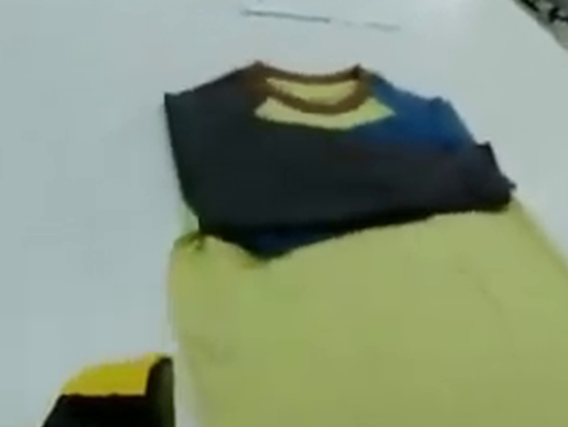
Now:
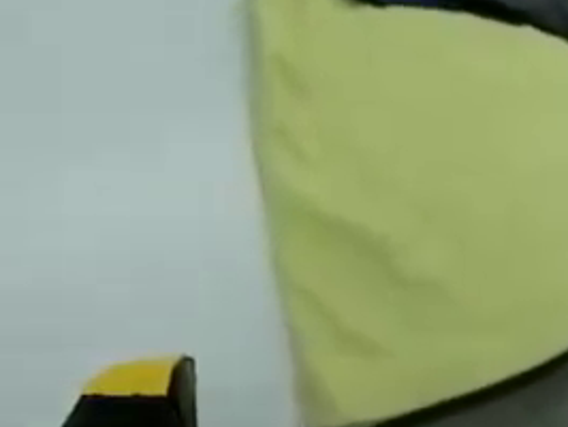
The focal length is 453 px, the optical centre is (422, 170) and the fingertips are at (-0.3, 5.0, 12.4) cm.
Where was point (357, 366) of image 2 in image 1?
out of view
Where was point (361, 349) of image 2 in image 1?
out of view
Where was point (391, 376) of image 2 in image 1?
out of view
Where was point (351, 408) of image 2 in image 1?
out of view
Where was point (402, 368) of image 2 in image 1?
out of view
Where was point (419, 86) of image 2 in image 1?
[328, 326]
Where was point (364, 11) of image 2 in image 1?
[271, 264]
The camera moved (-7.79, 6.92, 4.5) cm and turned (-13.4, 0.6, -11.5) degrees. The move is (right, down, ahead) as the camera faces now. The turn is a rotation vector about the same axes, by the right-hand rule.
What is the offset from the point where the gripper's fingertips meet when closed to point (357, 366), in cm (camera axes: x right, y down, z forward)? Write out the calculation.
In image 1: out of view, so can't triangulate
Depth ≈ 16.2 cm
Right of the camera ≈ -2.5 cm
Down from the camera ≈ 7.6 cm
From the fingertips = (right, down, depth) - fingertips = (-2.5, 7.6, 16.2) - (-0.3, 5.0, 12.4) = (-2.2, 2.6, 3.8) cm
Between the fingers? no
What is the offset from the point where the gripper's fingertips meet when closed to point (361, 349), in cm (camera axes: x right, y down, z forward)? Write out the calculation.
In image 1: out of view, so can't triangulate
Depth ≈ 16.7 cm
Right of the camera ≈ -2.4 cm
Down from the camera ≈ 7.0 cm
From the fingertips = (right, down, depth) - fingertips = (-2.4, 7.0, 16.7) - (-0.3, 5.0, 12.4) = (-2.1, 2.0, 4.3) cm
Between the fingers? no
